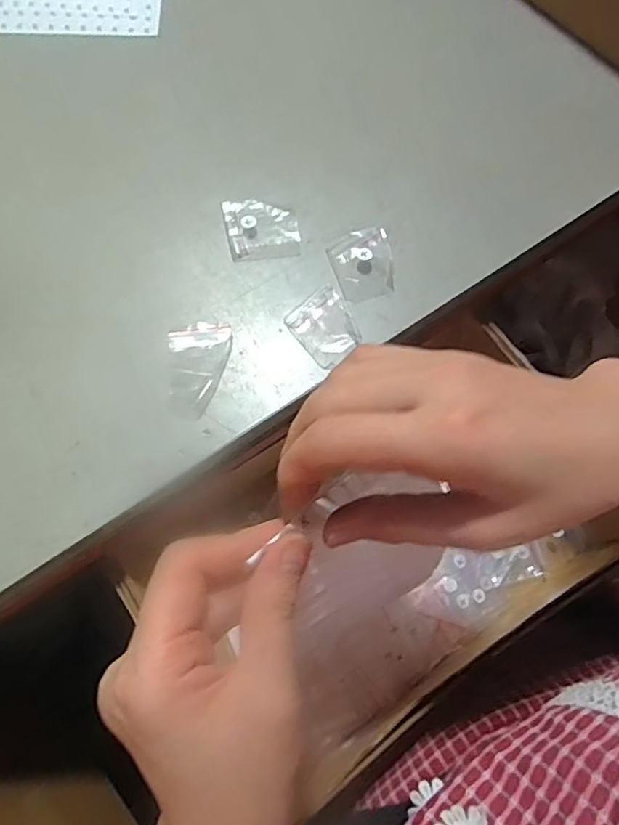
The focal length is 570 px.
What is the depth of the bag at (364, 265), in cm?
36.5
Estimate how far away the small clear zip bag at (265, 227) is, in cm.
36.9
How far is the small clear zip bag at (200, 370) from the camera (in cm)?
33.9
